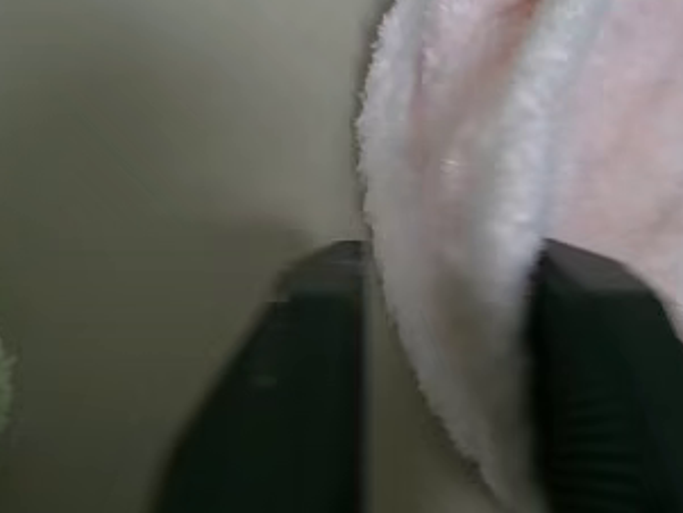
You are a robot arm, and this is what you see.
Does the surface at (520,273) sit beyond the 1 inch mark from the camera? Yes.
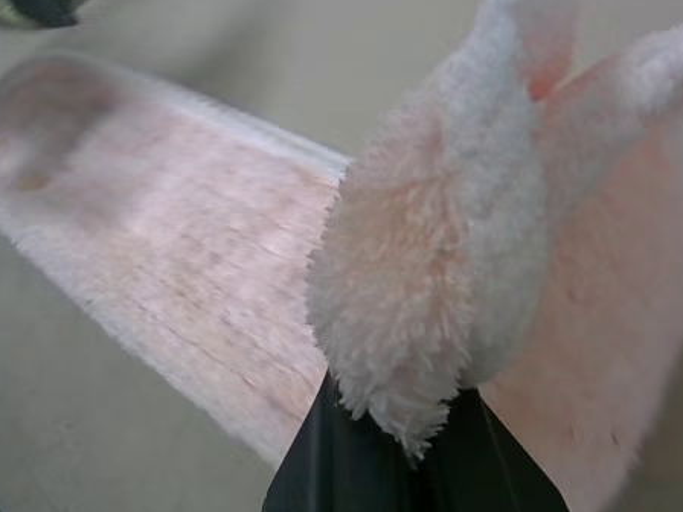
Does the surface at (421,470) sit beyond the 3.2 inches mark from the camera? No.
